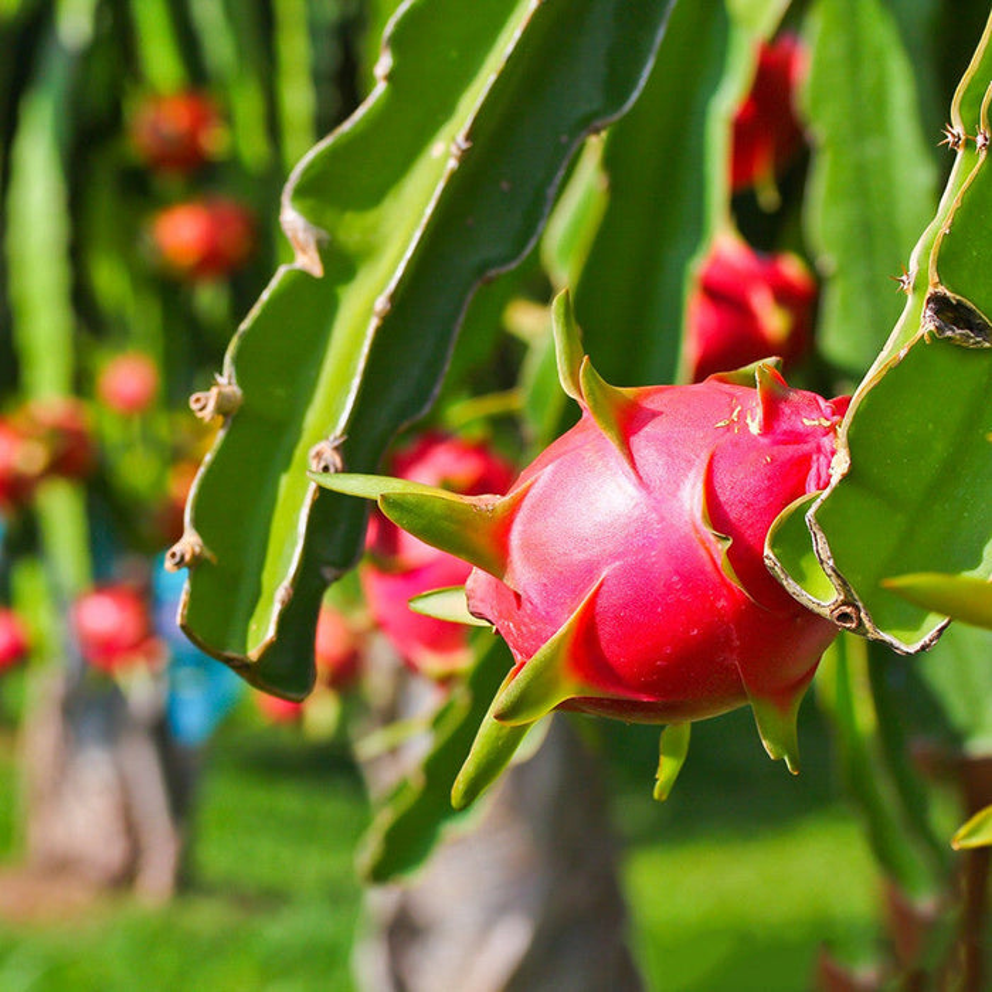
more remote of the tree trunk at (101, 787) and the ripe dragon fruit at (645, 554)	the tree trunk
pixel (615, 244) rearward offset from the green tip on fruit at (438, 515)	35.9cm
pixel (418, 193) minus pixel (798, 512) depth	22.5cm
camera-to-pixel (347, 27) distance	191.7cm
